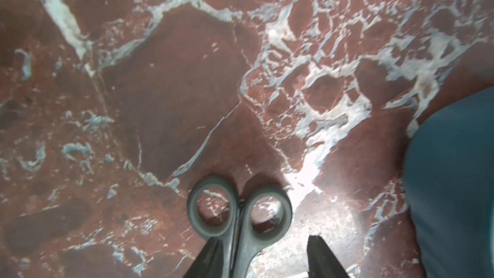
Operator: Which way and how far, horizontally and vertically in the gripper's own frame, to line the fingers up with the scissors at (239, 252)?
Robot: Left by 1.7 cm, down by 4.0 cm.
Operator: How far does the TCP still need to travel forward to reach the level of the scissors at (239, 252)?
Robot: ~2.3 cm.
